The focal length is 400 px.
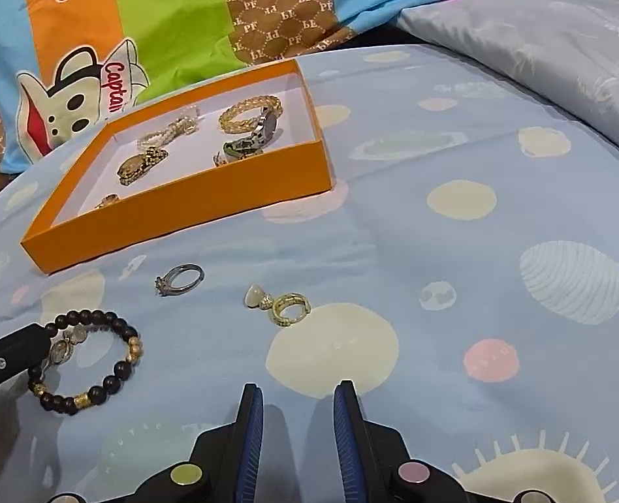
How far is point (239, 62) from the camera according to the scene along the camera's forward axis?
467 millimetres

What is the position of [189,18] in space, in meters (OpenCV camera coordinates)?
(-0.159, -0.326, 0.474)

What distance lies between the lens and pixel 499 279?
0.152 meters

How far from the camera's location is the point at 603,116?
202mm

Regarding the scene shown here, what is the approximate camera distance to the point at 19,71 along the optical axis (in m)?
0.432

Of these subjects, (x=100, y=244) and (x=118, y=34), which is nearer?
(x=100, y=244)

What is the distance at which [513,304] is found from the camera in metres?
0.141

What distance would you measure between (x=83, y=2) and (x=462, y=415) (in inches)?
25.93

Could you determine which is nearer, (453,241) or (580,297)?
(580,297)

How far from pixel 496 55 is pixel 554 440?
0.320m

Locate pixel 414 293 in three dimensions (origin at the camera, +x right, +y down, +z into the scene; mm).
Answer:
(42, 16, 158)

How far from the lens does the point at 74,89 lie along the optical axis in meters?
0.476

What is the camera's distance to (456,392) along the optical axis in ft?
0.402

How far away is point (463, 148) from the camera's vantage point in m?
0.231

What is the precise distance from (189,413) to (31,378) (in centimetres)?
10.0

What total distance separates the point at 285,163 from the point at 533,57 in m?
0.224

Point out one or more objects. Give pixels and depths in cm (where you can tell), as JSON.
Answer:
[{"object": "silver ring", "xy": [179, 278]}, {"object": "tray", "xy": [178, 212], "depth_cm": 22.5}, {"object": "bracelet", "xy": [100, 362]}, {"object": "earring", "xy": [279, 304], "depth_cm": 17.0}]

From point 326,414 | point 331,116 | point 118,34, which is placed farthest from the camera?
point 118,34
